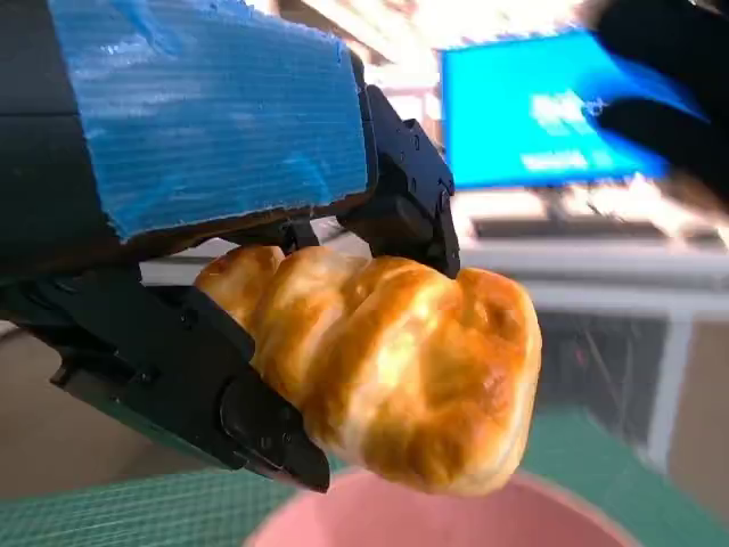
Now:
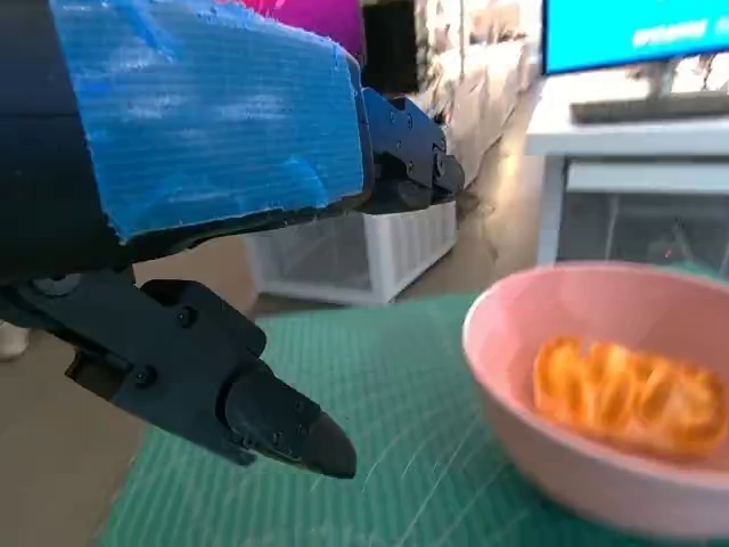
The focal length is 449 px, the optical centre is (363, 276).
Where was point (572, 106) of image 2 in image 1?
[475, 222]
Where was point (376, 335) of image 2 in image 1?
[188, 522]
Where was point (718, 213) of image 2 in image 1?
[617, 327]
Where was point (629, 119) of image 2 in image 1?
[526, 235]
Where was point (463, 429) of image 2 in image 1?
out of view
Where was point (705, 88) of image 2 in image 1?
[592, 210]
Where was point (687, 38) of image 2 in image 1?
[570, 166]
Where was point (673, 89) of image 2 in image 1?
[566, 208]
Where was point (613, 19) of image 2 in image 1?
[505, 145]
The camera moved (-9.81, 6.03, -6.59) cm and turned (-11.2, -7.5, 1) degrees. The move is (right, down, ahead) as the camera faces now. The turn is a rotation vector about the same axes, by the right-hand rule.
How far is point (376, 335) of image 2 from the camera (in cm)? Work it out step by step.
In image 1: (188, 522)
Lens distortion: small
With the camera's turn undone = (188, 522) rotated by (11.2, 7.5, -1) degrees = (267, 413)
Parallax in x = 267 - 376 = -109 px
Pixels from centre = 267 - 363 = -96 px
Depth = (focal length * move right - pixels from centre * move ahead) / parallax = (449 * (-9.81) - (-96) * (-6.59)) / (-109) = (-4404.69 - 632.64) / (-109) = -5037.33 / (-109) = 46.2 cm
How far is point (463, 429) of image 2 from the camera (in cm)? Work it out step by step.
In image 1: out of view, so can't triangulate
Estimated depth: about 32.9 cm
